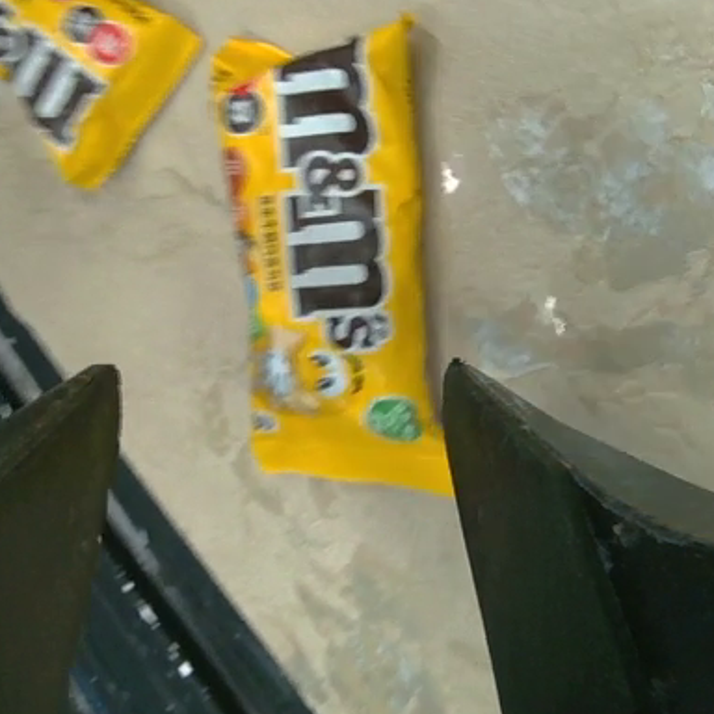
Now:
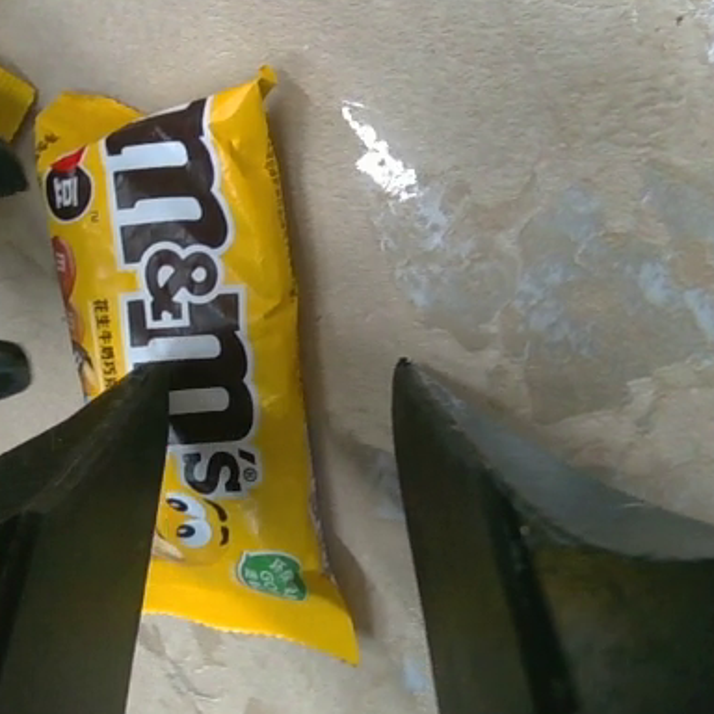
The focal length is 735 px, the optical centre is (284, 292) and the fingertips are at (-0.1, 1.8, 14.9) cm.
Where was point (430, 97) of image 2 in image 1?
[536, 36]
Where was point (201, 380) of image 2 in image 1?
[345, 258]
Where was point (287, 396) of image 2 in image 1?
[412, 273]
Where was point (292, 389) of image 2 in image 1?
[416, 269]
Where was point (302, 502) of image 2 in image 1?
[420, 360]
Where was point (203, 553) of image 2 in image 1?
[337, 401]
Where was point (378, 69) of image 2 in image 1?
[494, 16]
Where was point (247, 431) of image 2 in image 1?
[381, 299]
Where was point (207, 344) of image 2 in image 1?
[351, 229]
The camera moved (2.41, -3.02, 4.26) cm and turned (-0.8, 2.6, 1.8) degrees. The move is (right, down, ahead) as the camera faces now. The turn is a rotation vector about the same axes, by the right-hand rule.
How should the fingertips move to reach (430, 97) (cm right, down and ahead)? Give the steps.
Same point in image 1: (536, 36)
Lens distortion: small
Corrected for the turn = (536, 36) rotated by (0.8, -2.6, -1.8) degrees = (492, 21)
Disparity in y = 21 - 97 = -76 px
Pixels from centre = 21 - 292 = -271 px
Depth = (focal length · move down - pixels from centre · move ahead) / disparity = (735 · (-3.02) - (-271) · 4.26) / (-76) = (-2219.7 - (-1154.46)) / (-76) = -1065.24 / (-76) = 14.0 cm
Right of the camera = (x - centre x) · depth / focal length = (430 - 284) · 14.0 / 735 = 2.8 cm
Down from the camera = (y - centre y) · depth / focal length = (97 - 292) · 14.0 / 735 = -3.7 cm
From the fingertips = (right, down, depth) - fingertips = (2.8, -3.7, 14.0) - (-0.1, 1.8, 14.9) = (2.9, -5.5, -0.9) cm
Would the fingertips close on that exact spot? no
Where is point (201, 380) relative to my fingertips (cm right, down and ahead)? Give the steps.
Same point in image 1: (345, 258)
Lens distortion: small
Corrected for the turn = (345, 258) rotated by (0.8, -2.6, -1.8) degrees = (310, 246)
Disparity in y = 246 - 380 = -134 px
Pixels from centre = 246 - 292 = -46 px
Depth = (focal length · move down - pixels from centre · move ahead) / disparity = (735 · (-3.02) - (-46) · 4.26) / (-134) = (-2219.7 - (-195.96)) / (-134) = -2023.74 / (-134) = 15.1 cm
Right of the camera = (x - centre x) · depth / focal length = (201 - 284) · 15.1 / 735 = -1.7 cm
Down from the camera = (y - centre y) · depth / focal length = (380 - 292) · 15.1 / 735 = 1.8 cm
From the fingertips = (right, down, depth) - fingertips = (-1.7, 1.8, 15.1) - (-0.1, 1.8, 14.9) = (-1.6, 0.0, 0.2) cm
Would the fingertips close on that exact spot? yes
